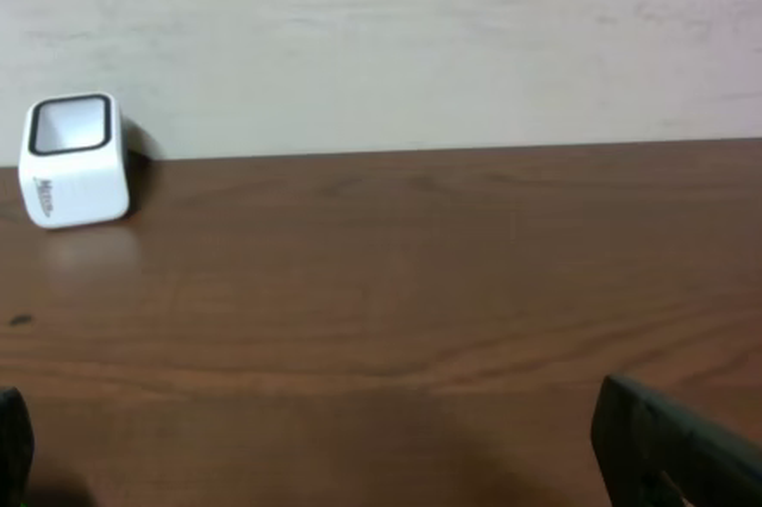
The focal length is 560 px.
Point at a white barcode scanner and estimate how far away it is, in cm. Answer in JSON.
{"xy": [74, 150], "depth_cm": 48.1}
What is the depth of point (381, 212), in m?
0.484
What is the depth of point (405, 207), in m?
0.491
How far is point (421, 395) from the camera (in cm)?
30.8
